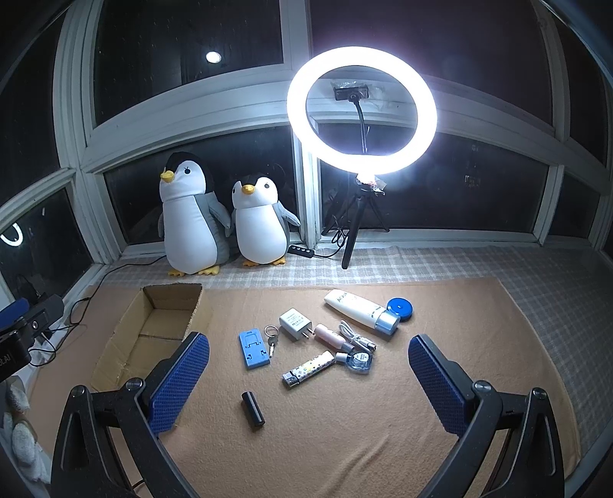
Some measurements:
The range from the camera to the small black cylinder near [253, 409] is 0.273 m.
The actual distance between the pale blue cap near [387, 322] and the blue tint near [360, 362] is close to 0.085 m.
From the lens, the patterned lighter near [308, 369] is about 0.329 m away.
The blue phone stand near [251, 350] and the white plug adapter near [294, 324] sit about 0.084 m from each other.
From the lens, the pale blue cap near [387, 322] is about 0.371 m away.
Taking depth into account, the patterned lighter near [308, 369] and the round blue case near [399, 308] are 0.203 m apart.
